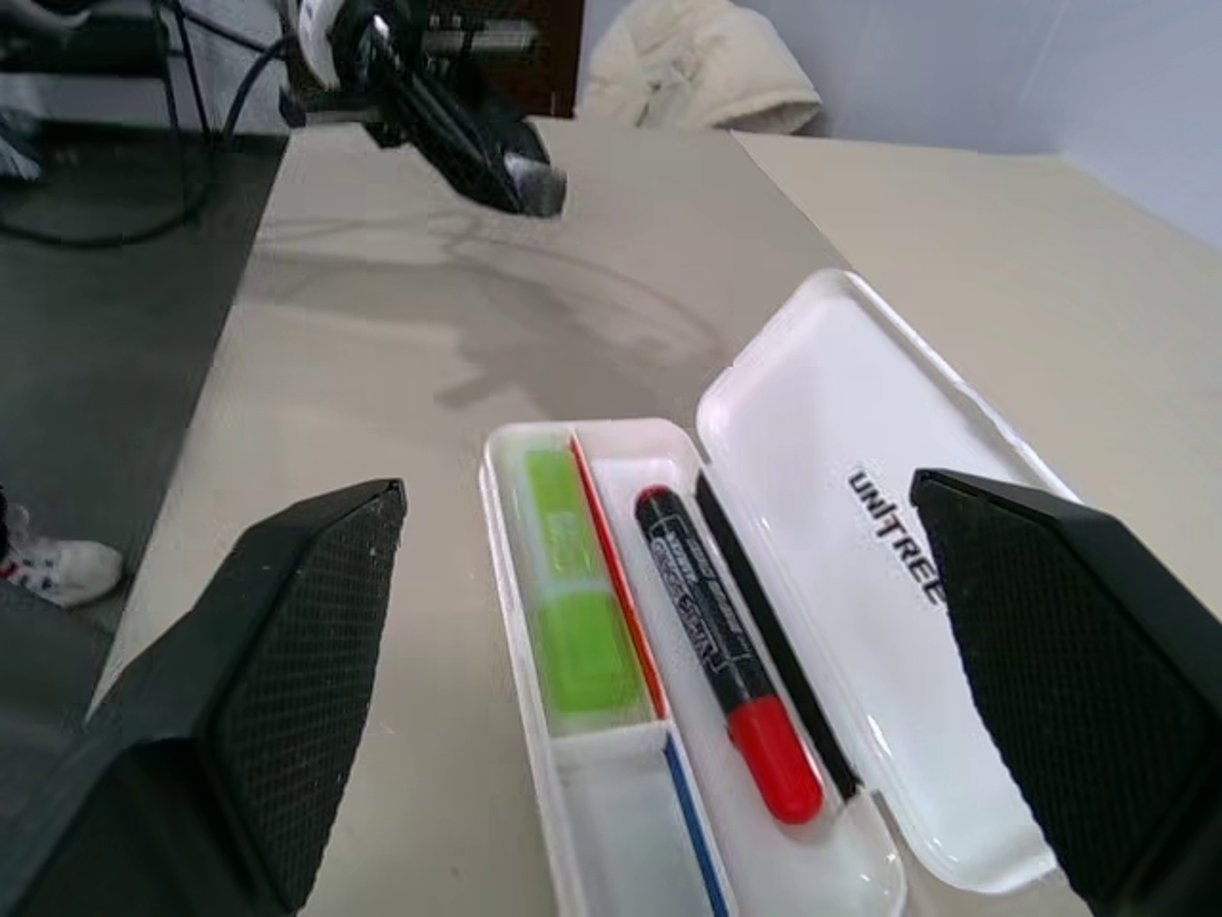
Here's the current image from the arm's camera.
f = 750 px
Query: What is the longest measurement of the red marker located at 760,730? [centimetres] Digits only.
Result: 12.7
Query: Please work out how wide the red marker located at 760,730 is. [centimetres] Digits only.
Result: 1.6
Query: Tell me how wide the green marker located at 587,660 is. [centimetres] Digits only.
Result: 2.7
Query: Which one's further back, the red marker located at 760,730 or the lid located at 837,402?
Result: lid
